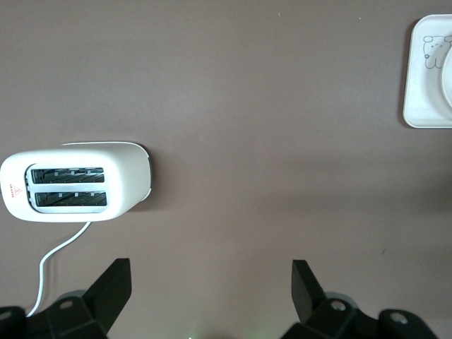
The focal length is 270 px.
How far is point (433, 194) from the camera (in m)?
0.608
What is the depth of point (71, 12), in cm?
56.8
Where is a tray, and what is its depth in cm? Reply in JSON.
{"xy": [424, 106], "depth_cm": 57.1}
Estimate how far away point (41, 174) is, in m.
0.483
